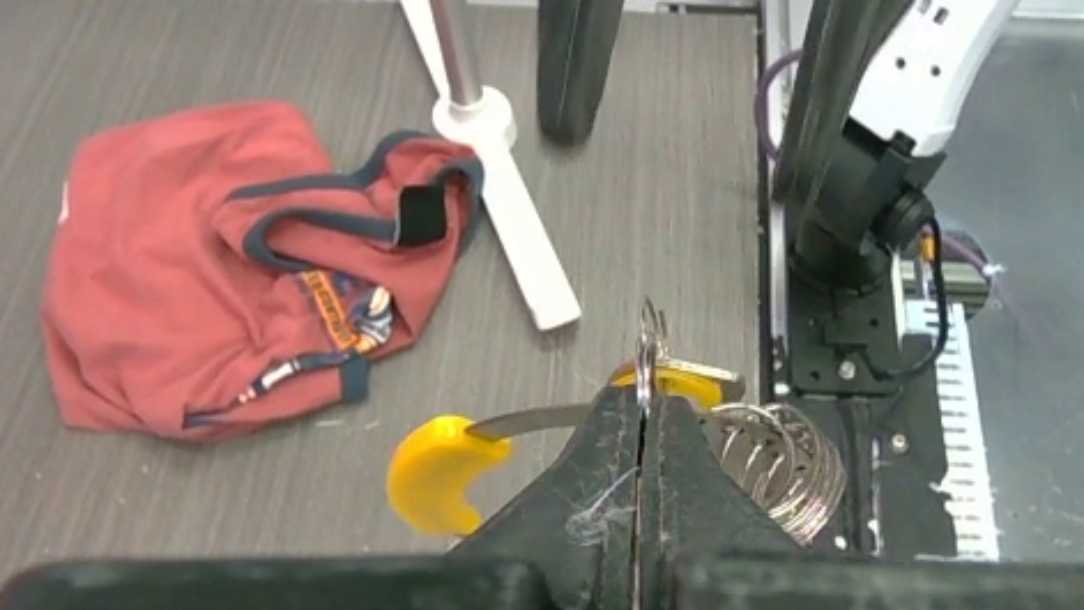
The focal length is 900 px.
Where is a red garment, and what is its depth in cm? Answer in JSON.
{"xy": [235, 293], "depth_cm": 56.1}
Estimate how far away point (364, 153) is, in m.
0.66
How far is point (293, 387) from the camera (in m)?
0.54
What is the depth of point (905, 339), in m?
0.58
